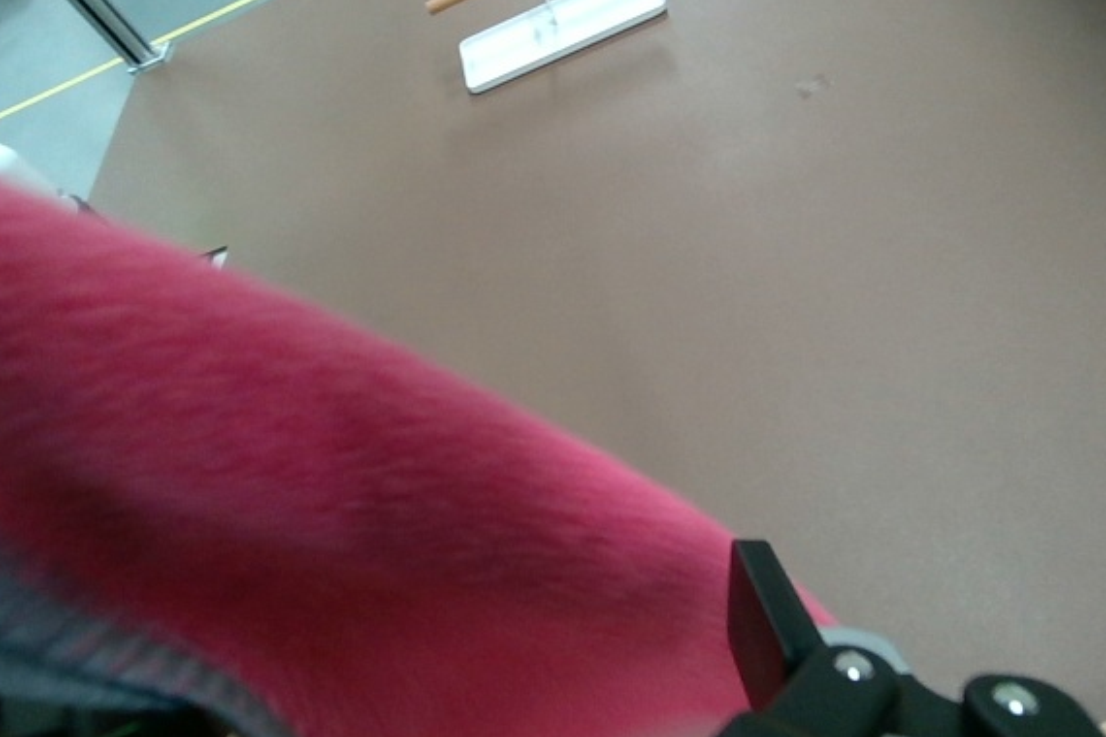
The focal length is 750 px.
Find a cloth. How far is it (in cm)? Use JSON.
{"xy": [208, 470], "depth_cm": 13.3}
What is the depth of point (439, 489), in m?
0.149
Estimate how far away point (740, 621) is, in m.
0.141
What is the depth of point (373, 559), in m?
0.151
